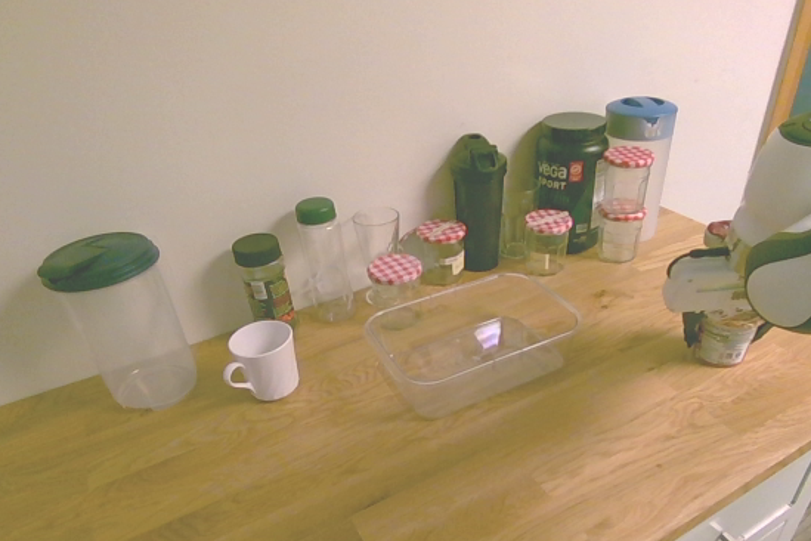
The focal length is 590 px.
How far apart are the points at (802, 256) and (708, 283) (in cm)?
20.9
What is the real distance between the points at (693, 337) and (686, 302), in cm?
9.5
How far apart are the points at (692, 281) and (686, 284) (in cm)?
0.7
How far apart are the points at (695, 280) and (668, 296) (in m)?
0.042
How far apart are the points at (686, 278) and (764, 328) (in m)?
0.181
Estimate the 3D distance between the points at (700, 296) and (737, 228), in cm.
10.1
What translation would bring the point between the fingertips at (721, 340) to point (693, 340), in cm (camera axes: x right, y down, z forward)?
-4.8, 0.0, -1.9
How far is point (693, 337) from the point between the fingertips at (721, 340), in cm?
5.6
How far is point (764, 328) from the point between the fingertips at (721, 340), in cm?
5.7
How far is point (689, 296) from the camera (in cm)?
71.7
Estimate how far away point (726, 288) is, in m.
0.707
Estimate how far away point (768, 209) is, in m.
0.589
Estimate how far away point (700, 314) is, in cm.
75.8
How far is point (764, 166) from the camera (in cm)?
57.4
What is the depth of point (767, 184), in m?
0.576
